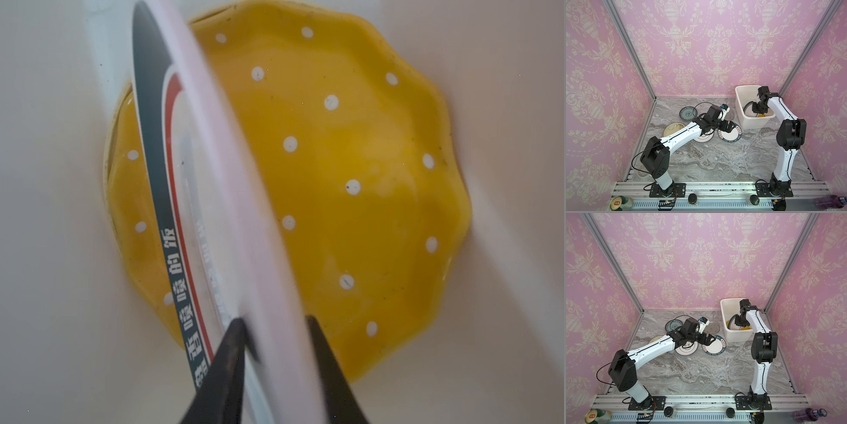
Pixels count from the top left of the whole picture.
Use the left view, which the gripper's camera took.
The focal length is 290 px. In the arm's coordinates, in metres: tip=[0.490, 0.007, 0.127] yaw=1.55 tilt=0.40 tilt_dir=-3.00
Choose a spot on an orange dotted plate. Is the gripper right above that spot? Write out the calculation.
Orange dotted plate: at (348, 165)
Going straight down, the gripper lands at: (271, 335)
Offset right in the image ≈ 0.037 m
Offset up in the image ≈ 0.049 m
Image right, in the arm's axes = (cos(yaw), sin(yaw)) = (cos(1.55), sin(1.55)) = (0.021, 1.000)
Image up, in the arm's axes = (-sin(yaw), cos(yaw)) = (-1.000, 0.021)
Move = offset right × image right + offset up × image up = 0.037 × (0.021, 1.000) + 0.049 × (-1.000, 0.021) = (-0.048, 0.038) m
New position = tip + move = (0.490, 0.007) + (-0.048, 0.038) = (0.442, 0.045) m
Distance to move = √((-0.048)² + 0.038²) = 0.061 m
Lined up (within 0.02 m)? 0.061 ≥ 0.02, so no
